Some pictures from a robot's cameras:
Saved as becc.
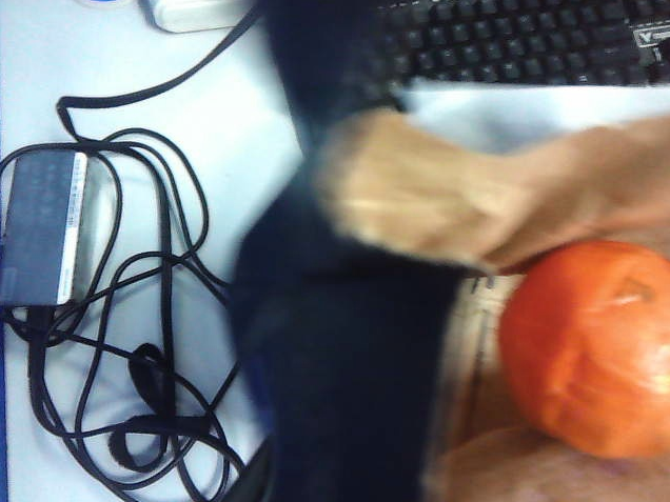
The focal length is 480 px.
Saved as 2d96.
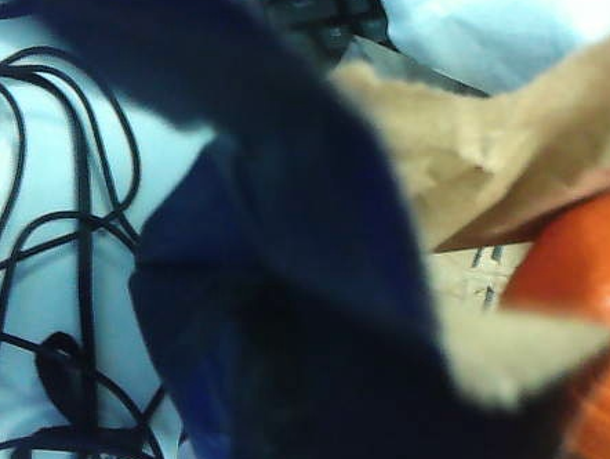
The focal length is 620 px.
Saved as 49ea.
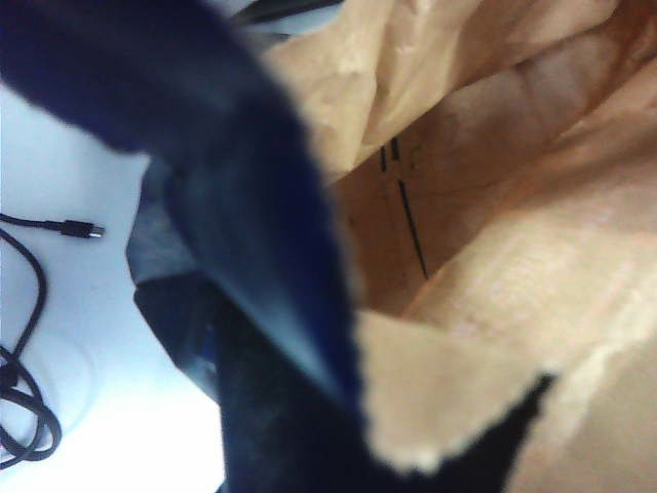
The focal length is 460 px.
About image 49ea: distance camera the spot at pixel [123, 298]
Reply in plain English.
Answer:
0.307 m.
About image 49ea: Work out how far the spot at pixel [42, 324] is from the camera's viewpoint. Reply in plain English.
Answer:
It's about 0.295 m away.
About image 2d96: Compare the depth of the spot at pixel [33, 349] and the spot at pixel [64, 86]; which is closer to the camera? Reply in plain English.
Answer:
Going with the spot at pixel [33, 349].
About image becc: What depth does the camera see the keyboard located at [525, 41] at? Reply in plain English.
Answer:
About 0.393 m.
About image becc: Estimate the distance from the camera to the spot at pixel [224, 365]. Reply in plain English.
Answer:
0.339 m, roughly.
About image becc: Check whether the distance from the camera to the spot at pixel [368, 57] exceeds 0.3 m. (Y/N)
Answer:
Y.
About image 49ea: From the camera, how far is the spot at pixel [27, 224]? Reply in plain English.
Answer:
Looks like 0.298 m.
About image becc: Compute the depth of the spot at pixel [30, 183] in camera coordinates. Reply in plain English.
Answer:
Depth: 0.332 m.
